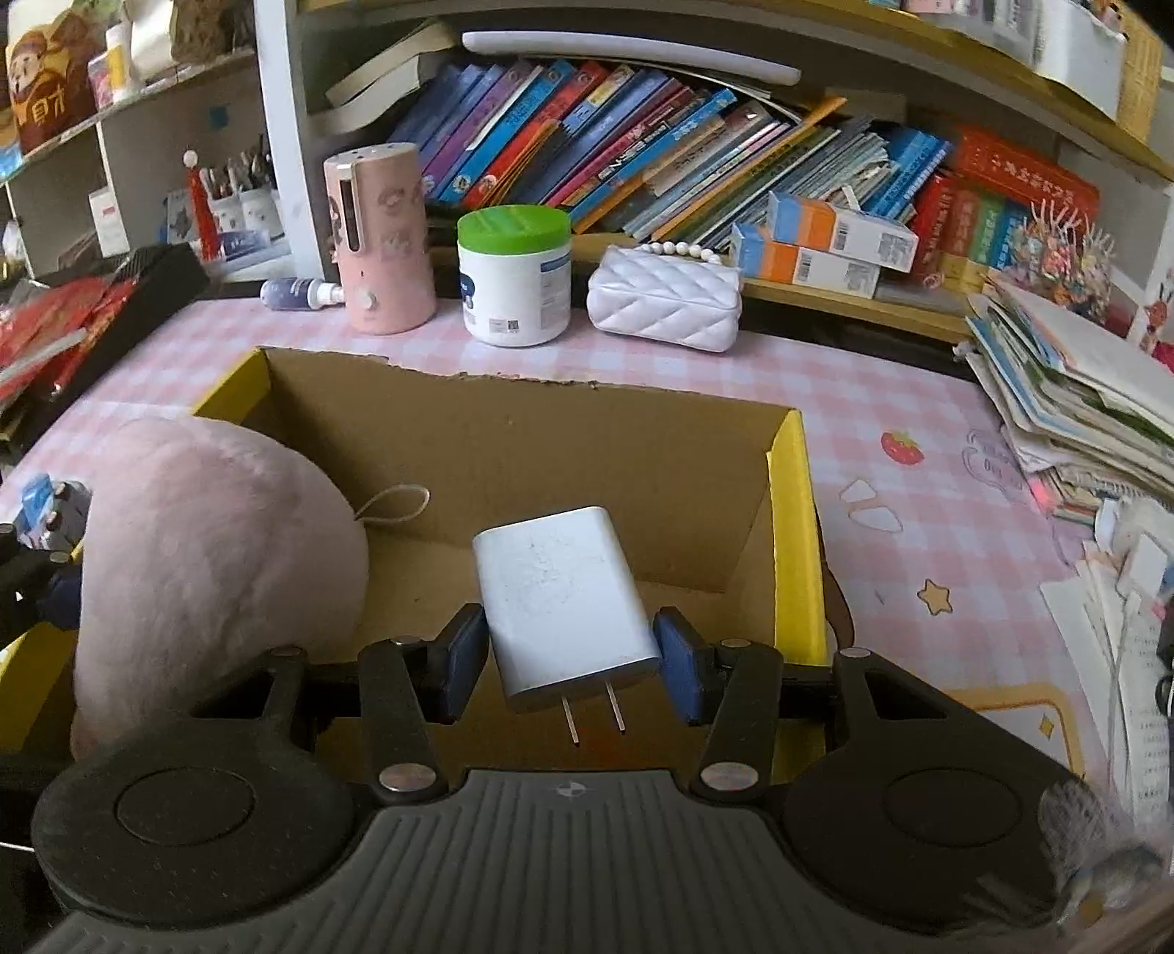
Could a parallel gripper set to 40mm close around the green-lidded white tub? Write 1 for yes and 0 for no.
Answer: 0
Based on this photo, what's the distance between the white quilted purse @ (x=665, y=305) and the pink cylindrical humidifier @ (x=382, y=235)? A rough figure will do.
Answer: 243mm
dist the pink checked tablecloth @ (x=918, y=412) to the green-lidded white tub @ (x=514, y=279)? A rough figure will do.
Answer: 362mm
